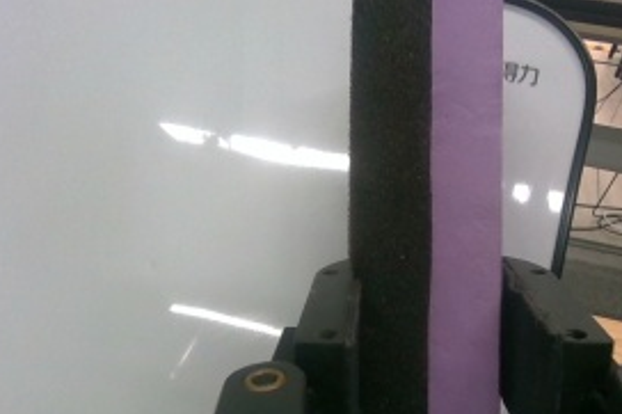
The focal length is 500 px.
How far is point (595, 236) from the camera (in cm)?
185.5
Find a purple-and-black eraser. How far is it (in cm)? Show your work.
Location: (426, 227)
Endpoints: (352, 265), (498, 266)
Apparent size = sqrt((498 - 352)**2 + (266 - 265)**2) = 146 px
True size ~ 2.7 cm
Distance from the camera = focal length * true size / apparent size = 500 * 2.7 / 146 = 9.2 cm
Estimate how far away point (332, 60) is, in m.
0.156
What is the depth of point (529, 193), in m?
0.139
